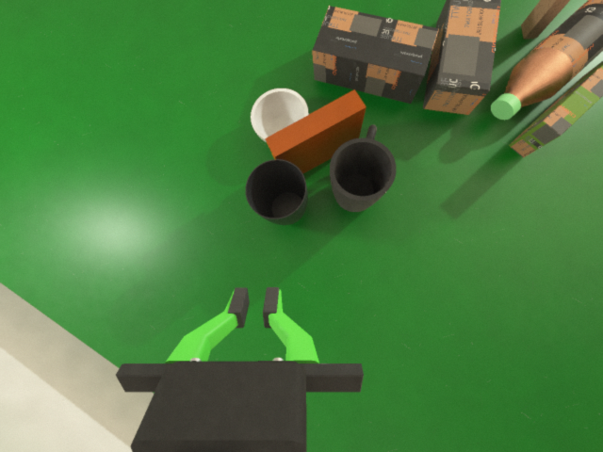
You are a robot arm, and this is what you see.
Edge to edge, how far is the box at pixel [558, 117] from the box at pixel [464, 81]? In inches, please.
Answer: 3
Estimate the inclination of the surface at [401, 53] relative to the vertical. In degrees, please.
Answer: 90
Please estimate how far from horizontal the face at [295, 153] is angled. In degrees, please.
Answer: 90
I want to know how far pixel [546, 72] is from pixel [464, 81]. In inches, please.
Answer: 4
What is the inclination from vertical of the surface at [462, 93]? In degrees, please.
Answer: 0
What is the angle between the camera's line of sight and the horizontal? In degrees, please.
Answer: 79
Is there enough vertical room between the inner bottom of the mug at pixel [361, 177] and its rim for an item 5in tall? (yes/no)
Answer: no
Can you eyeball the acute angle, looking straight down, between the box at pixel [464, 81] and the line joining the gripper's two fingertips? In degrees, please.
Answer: 78
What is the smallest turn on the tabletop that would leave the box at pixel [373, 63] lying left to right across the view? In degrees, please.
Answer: 19
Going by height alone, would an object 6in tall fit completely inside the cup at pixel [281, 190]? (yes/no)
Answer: no
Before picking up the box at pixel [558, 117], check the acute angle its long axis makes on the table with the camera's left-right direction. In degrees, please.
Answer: 42
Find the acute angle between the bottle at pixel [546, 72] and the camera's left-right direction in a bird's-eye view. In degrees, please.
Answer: 42
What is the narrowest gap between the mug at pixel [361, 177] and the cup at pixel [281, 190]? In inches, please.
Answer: 1
